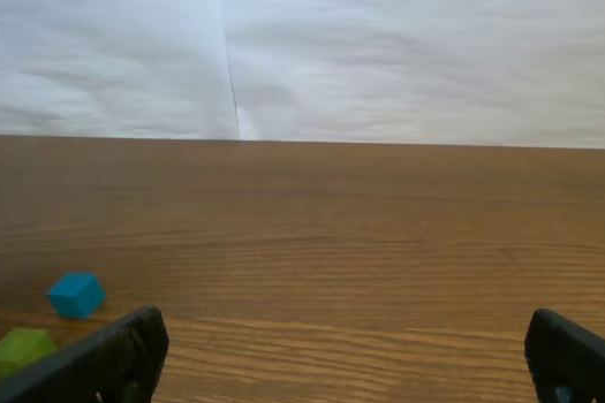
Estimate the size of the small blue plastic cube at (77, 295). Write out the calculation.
Real size ≈ 3.7 cm
Edges: (62, 279), (92, 311)
Size in the image = √((92 - 62)² + (311 - 279)²) = 44 px
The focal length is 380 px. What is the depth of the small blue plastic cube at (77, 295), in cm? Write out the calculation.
Depth = focal length × real size / size in the image = 380 × 3.7 / 44 = 32.0 cm
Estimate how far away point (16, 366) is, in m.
0.256
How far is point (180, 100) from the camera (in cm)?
62.3
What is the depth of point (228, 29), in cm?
55.5
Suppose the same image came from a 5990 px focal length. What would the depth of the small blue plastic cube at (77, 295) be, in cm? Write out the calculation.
Depth = focal length × real size / size in the image = 5990 × 3.7 / 44 = 503.7 cm
